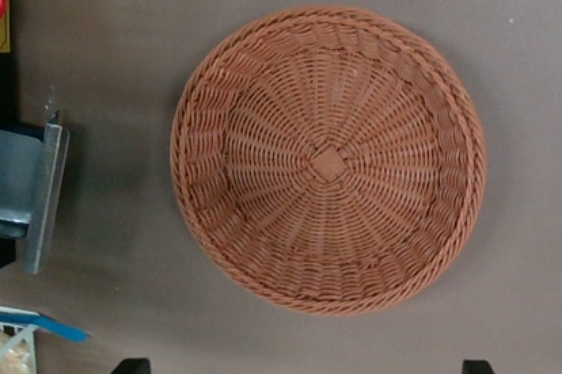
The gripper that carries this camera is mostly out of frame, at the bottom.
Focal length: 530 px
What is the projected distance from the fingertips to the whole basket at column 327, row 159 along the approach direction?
~369 millimeters
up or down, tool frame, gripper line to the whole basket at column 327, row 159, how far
32 millimeters up
